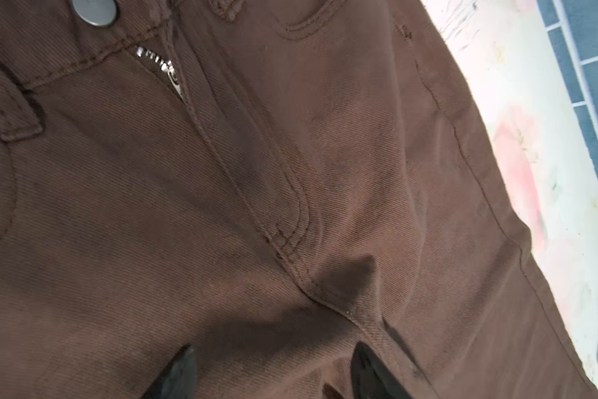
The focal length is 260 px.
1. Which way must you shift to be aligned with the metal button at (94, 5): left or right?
Left.
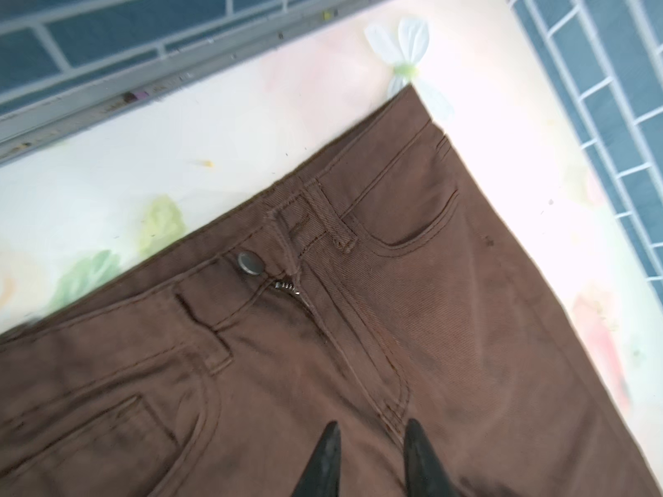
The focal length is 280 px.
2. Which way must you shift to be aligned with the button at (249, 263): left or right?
Left.
